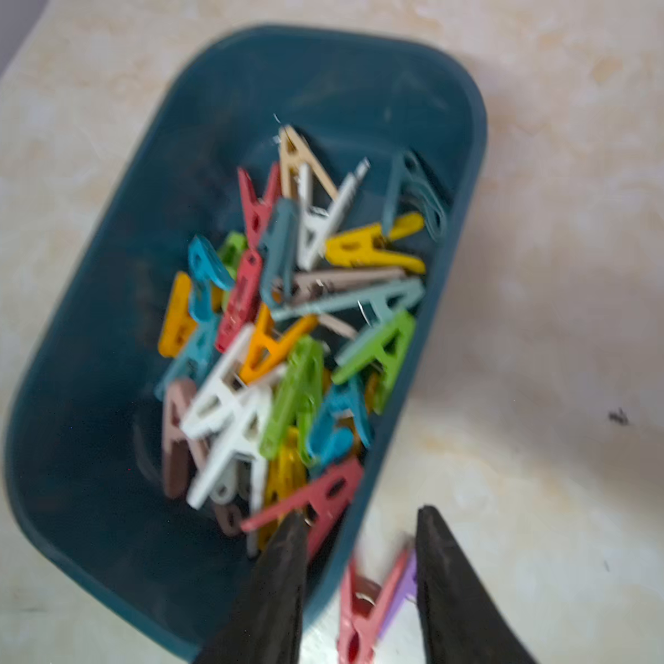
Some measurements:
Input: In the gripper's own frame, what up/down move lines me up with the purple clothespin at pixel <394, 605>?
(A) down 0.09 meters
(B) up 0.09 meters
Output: A
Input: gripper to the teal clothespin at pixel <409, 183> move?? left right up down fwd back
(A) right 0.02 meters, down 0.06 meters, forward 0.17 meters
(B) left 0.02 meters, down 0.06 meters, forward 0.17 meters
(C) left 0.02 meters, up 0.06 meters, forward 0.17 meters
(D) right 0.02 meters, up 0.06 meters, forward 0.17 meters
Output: D
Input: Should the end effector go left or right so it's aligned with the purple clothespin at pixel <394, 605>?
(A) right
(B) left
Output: A
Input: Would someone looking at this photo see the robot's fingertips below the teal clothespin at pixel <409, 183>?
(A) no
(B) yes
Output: B
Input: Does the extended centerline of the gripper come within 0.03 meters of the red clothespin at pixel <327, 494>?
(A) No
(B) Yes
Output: A
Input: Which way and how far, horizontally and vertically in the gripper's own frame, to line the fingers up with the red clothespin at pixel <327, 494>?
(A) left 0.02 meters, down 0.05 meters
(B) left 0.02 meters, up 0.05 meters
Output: A
